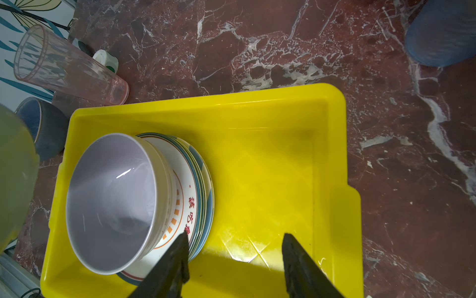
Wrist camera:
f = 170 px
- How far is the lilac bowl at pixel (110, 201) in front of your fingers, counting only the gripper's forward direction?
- around 12.9 cm
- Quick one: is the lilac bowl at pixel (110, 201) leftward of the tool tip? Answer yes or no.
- yes
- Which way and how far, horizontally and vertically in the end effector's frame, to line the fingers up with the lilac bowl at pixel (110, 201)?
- left: 18.1 cm; down: 9.5 cm
